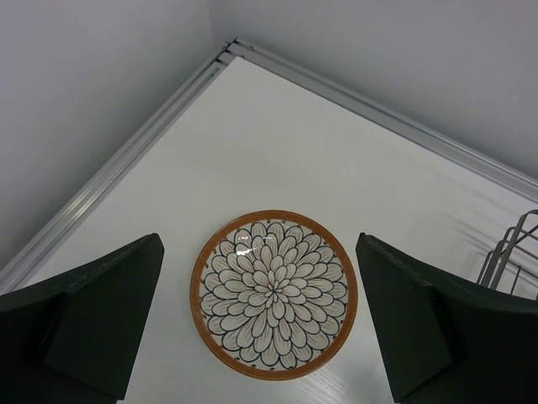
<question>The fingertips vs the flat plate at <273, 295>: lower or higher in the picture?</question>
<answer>Higher</answer>
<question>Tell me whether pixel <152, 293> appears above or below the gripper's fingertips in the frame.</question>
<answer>Below</answer>
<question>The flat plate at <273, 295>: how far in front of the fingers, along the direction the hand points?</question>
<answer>Approx. 10.0 cm</answer>
